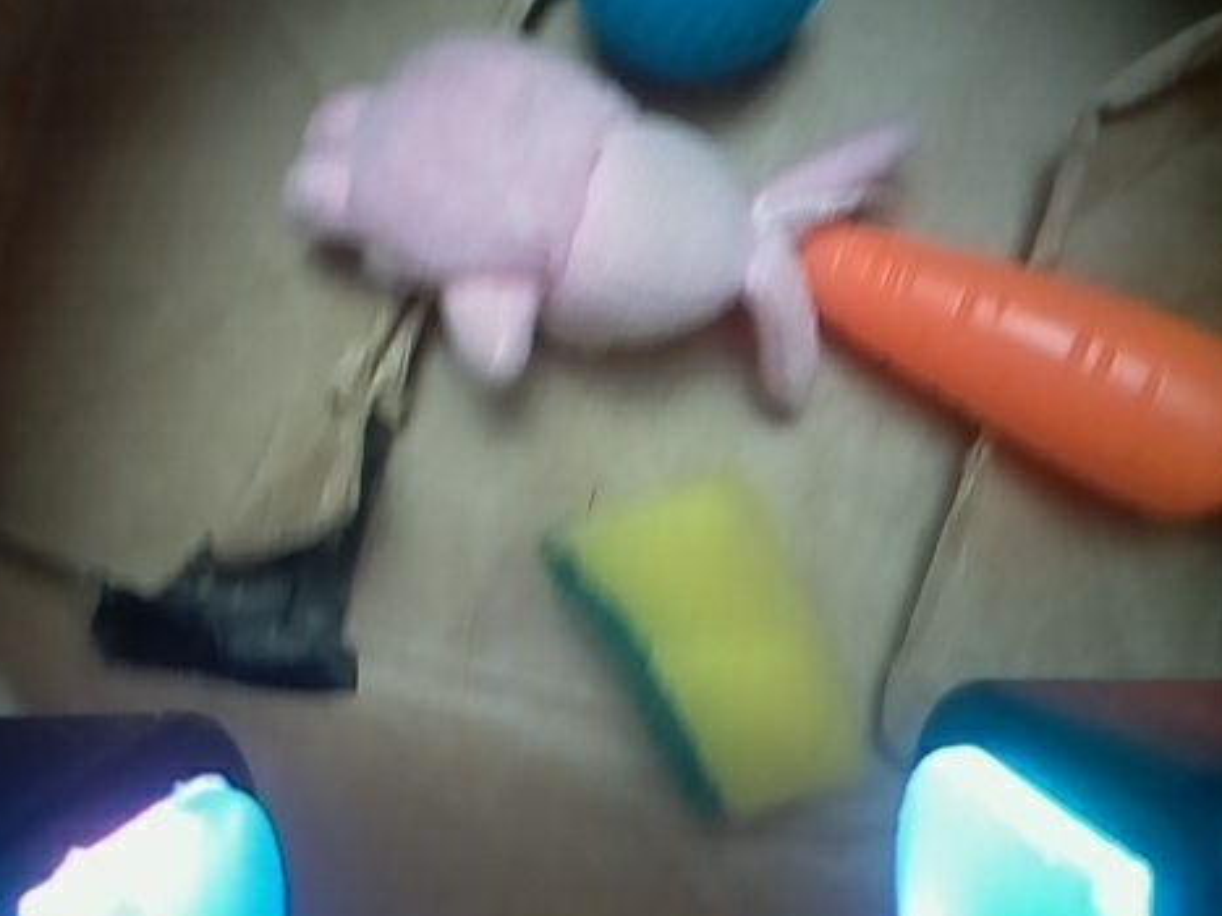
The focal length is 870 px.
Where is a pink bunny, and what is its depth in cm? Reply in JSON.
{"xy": [495, 179], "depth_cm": 12.2}
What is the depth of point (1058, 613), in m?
0.15
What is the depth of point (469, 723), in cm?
16.1
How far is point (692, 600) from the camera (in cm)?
12.6
